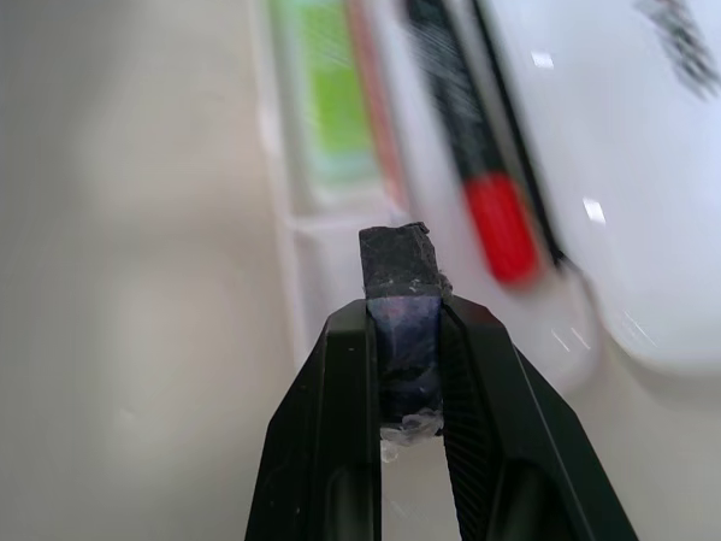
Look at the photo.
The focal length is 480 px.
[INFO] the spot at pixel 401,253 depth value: 0.100 m.
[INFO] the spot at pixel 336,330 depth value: 0.079 m.
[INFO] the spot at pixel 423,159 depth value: 0.181 m.
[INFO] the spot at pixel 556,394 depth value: 0.069 m.
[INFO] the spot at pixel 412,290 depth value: 0.089 m.
